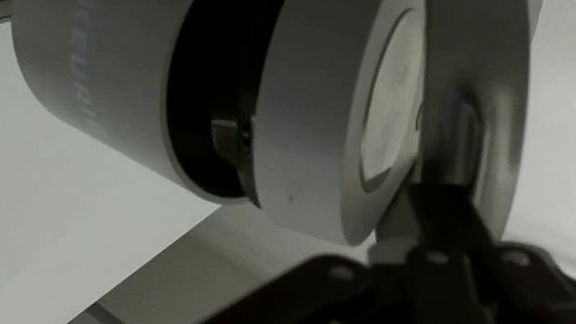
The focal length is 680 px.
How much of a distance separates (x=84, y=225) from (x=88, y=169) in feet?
0.176

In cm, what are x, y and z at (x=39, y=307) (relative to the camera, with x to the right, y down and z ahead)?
(-21.0, 12.4, 58.9)

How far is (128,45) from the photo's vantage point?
22.1 centimetres

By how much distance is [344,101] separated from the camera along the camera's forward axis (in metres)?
0.200

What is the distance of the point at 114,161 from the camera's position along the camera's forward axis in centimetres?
58.5

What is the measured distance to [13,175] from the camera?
0.514m

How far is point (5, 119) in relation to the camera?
49.0 cm

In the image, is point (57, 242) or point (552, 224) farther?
point (552, 224)

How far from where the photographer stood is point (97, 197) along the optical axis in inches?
23.03

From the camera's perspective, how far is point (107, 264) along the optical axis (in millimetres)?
629

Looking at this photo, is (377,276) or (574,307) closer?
(574,307)

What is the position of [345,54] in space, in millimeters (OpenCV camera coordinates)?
(17, -32, 200)

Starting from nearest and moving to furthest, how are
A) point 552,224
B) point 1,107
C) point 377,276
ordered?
1. point 377,276
2. point 1,107
3. point 552,224

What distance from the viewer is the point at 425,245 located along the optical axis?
0.440 feet

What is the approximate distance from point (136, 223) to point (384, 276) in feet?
1.737

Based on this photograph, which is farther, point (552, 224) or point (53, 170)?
point (552, 224)

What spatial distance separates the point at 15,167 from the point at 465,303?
46.7cm

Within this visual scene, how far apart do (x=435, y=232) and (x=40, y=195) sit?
457mm

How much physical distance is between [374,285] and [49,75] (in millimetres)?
169

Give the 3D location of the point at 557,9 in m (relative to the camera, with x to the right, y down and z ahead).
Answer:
(0.245, -0.139, 0.603)

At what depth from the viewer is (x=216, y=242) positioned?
46.74 inches

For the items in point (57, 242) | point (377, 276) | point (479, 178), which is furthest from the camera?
point (57, 242)

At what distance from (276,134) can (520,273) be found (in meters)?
0.105
